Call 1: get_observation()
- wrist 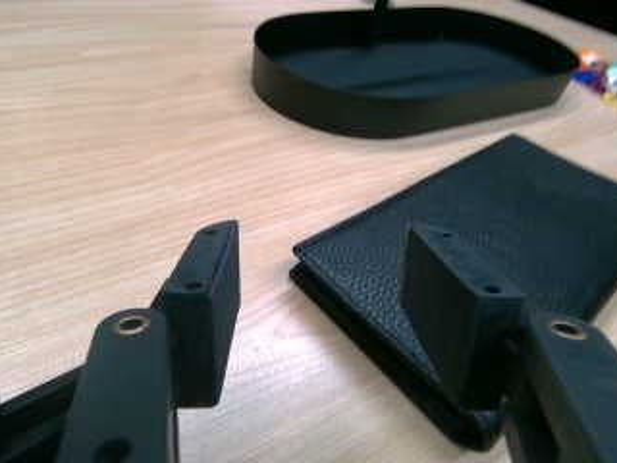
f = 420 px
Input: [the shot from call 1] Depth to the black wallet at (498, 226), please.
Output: 20.0 cm
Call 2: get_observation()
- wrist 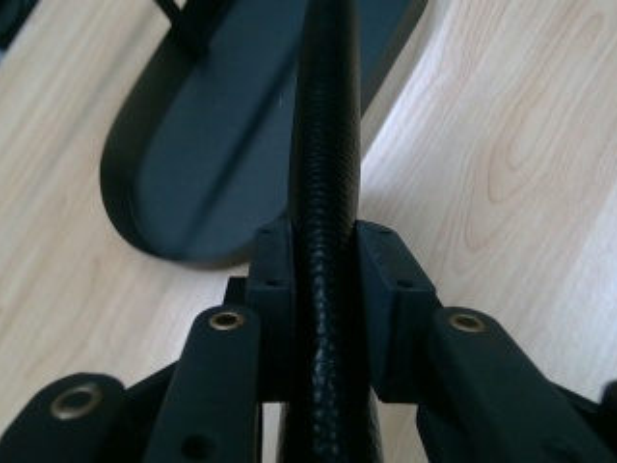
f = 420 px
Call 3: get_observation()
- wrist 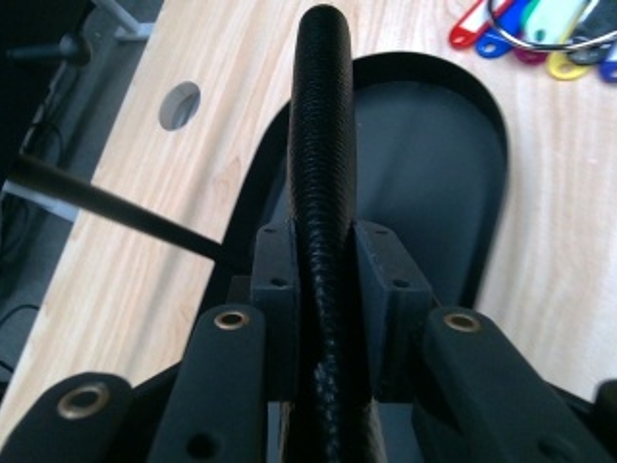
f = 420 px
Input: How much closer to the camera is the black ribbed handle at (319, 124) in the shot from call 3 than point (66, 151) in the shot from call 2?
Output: 19.7 cm
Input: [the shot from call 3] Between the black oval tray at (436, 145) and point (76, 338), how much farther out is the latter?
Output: 8.9 cm
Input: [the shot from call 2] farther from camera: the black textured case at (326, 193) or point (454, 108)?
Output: Point (454, 108)
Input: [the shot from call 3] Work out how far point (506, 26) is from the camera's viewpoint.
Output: 25.1 cm
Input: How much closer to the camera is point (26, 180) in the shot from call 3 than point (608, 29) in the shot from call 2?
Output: 8.8 cm
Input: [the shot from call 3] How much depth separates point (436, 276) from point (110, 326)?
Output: 9.7 cm
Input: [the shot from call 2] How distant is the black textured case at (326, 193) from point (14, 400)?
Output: 30.2 cm
